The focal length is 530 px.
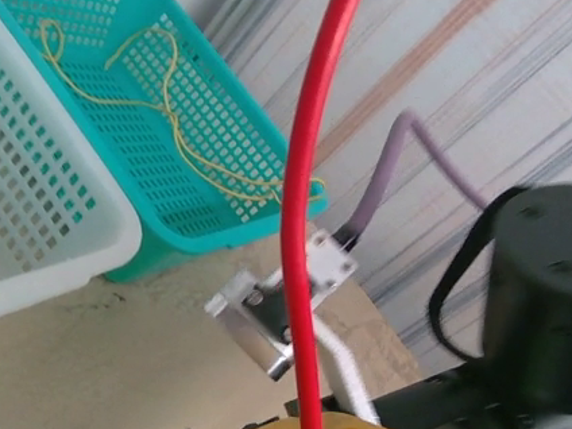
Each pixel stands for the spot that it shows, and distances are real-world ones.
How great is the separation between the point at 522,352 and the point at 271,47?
0.735 m

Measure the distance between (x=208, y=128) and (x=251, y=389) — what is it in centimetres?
29.7

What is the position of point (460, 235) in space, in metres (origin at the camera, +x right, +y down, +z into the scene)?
(0.242, 0.029, 0.719)

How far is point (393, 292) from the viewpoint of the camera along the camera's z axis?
77.4cm

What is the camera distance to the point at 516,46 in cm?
66.0

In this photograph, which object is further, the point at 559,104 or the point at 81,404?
the point at 559,104

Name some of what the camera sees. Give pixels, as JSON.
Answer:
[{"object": "red cable", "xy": [302, 265]}]

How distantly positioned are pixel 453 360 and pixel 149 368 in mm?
492

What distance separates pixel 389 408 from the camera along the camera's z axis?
0.204 meters

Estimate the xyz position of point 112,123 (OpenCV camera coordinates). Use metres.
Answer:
(-0.185, -0.097, 0.576)

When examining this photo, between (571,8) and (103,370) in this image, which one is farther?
(571,8)

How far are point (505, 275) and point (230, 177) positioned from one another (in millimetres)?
464

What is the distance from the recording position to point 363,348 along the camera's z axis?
632 mm

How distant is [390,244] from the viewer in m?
0.769

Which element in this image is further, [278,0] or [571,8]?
[278,0]

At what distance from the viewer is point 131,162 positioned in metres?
0.556

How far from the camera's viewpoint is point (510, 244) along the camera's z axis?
0.163 meters

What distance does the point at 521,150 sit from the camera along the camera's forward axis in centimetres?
66.9
